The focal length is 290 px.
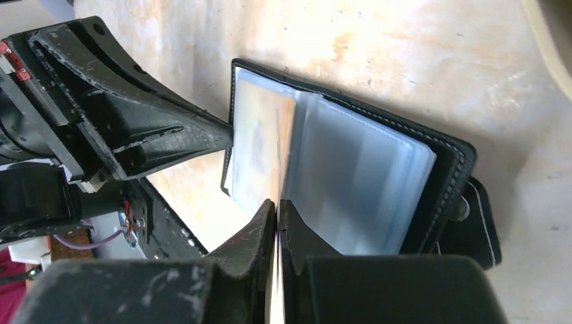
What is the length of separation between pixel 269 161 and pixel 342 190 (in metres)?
0.052

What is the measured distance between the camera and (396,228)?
0.121m

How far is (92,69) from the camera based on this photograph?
171mm

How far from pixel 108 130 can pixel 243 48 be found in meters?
0.105

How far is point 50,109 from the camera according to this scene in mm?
168

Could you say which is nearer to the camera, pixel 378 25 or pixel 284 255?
pixel 284 255

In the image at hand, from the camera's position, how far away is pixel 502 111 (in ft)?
0.327

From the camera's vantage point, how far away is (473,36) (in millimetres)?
102

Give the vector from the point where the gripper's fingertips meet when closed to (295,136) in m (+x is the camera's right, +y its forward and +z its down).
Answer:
(0.009, 0.006, -0.035)

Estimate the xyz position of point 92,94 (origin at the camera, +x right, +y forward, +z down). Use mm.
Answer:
(-120, 178, -43)

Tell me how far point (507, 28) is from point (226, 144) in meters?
0.162

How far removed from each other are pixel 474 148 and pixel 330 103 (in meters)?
0.064

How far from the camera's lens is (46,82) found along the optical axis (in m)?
0.163

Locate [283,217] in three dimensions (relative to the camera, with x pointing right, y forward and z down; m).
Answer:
(-0.001, 0.115, 0.021)

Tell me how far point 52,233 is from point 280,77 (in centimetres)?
37.3

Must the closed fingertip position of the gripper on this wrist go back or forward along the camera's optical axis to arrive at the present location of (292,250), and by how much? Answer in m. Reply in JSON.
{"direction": "back", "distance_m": 0.067}

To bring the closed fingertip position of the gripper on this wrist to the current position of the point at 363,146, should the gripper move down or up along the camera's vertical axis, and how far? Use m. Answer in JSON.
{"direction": "up", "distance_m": 0.028}

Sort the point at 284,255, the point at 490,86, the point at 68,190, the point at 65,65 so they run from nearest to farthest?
the point at 284,255 < the point at 490,86 < the point at 65,65 < the point at 68,190

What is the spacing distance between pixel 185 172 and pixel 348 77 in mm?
208

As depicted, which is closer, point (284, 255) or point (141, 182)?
point (284, 255)

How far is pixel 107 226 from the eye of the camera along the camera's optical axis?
0.585 m

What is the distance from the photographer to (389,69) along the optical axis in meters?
0.126

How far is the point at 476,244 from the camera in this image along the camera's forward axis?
111 millimetres

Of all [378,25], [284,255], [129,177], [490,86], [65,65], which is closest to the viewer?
[284,255]

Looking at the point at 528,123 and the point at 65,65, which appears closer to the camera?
the point at 528,123

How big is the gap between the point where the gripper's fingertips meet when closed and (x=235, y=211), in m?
0.096

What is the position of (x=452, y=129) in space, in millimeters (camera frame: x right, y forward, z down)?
(64, 112, -13)
